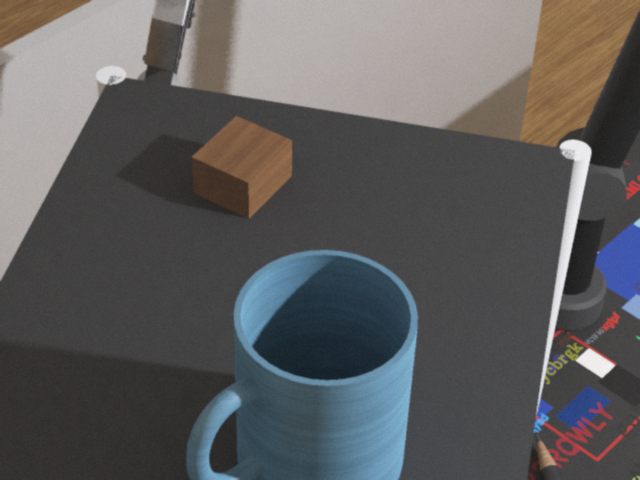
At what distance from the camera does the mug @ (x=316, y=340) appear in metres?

Approx. 0.696 m

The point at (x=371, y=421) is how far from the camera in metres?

Approx. 0.625 m

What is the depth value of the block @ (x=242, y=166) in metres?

Approx. 0.805 m

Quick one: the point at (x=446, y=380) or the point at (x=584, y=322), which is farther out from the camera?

The point at (x=584, y=322)

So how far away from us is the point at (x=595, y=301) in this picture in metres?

Approx. 1.315 m

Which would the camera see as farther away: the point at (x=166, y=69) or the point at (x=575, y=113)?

The point at (x=575, y=113)

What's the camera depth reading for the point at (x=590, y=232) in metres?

Approx. 1.262 m

